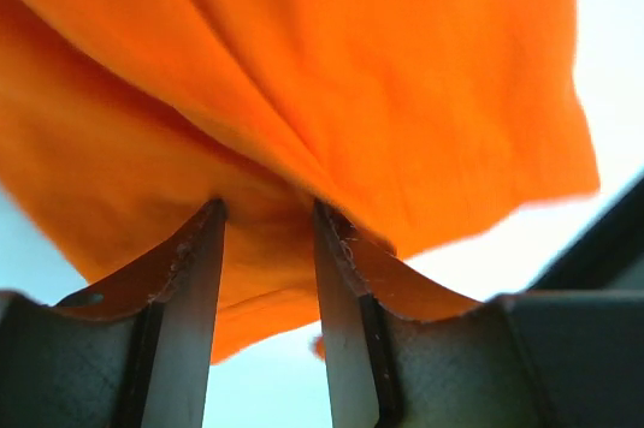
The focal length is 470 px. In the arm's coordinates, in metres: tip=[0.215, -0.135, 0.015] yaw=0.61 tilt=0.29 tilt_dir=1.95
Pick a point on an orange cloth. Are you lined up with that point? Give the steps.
Orange cloth: pixel (146, 40)
Spot straight below the gripper: (265, 207)
Error right in the picture ≈ -0.030 m
Error up in the picture ≈ 0.055 m
Picture right, in the arm's axes = (cos(yaw), sin(yaw)) = (cos(0.61), sin(0.61)) = (0.820, 0.573)
Picture up, in the arm's axes = (-sin(yaw), cos(yaw)) = (-0.573, 0.820)
Move = error right × picture right + error up × picture up = -0.030 × (0.820, 0.573) + 0.055 × (-0.573, 0.820) = (-0.056, 0.028) m
New position = tip + move = (0.215, -0.135) + (-0.056, 0.028) = (0.159, -0.107) m
Length of the move = √((-0.056)² + 0.028²) = 0.063 m
Lined up (within 0.02 m)? 0.063 ≥ 0.02, so no
